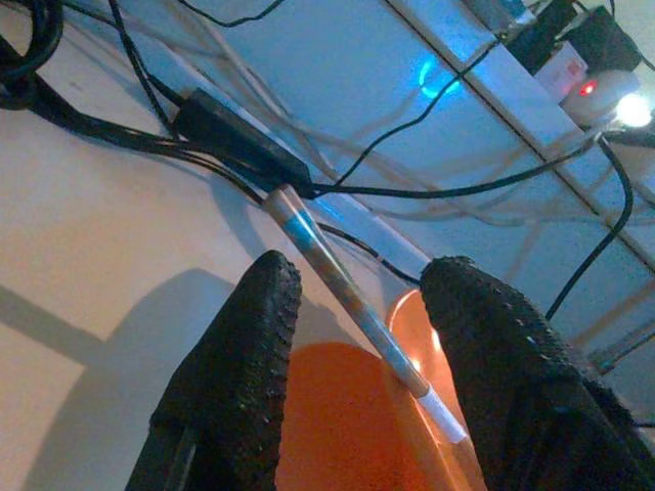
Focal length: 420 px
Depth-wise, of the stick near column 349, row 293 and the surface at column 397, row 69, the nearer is the stick near column 349, row 293.
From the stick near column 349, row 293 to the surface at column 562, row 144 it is 36.8 cm.
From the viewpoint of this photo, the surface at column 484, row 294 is 7.9 cm away.
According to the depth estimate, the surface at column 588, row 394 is 6.1 cm from the camera.
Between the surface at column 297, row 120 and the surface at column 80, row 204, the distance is 25.2 cm.
